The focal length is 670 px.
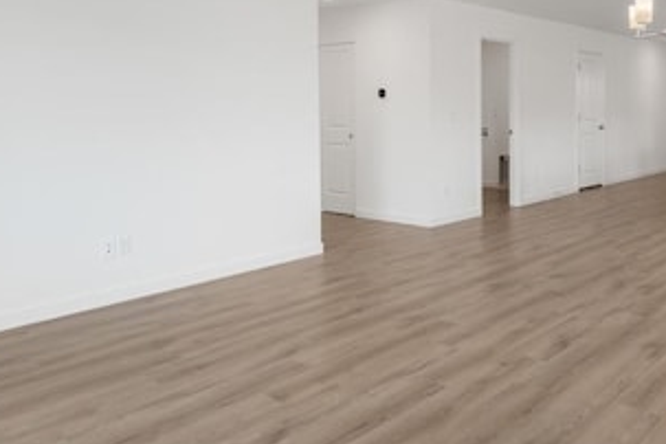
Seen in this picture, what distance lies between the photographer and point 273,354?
12.7 feet

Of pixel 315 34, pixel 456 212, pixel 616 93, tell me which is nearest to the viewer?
pixel 315 34

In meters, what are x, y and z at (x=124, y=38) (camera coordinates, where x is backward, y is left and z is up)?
(-4.85, 1.46, 1.32)

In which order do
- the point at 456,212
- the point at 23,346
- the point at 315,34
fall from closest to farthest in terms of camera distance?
1. the point at 23,346
2. the point at 315,34
3. the point at 456,212

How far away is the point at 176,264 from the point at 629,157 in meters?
8.75

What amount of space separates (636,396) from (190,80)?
3.82m

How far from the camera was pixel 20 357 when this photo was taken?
411 cm

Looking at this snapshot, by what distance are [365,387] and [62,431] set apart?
4.27 ft

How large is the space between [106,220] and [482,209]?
4900mm

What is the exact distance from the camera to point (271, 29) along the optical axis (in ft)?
18.7

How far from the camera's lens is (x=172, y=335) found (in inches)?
171

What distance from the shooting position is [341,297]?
16.1ft

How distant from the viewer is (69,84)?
4.64 metres

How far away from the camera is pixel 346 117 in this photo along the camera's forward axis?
8275 mm

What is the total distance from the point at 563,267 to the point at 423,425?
295 cm

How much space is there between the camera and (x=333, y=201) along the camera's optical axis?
8.67 m

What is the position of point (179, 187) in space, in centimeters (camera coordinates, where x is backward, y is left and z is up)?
(-533, 115, 29)

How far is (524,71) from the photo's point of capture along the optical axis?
338 inches

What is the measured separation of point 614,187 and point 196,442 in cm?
889

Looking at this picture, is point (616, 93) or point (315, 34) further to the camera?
point (616, 93)

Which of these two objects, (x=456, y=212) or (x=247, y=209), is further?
(x=456, y=212)

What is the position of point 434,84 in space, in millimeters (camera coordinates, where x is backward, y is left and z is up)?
(-7271, -1134, 1537)

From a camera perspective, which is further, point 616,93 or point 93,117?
point 616,93
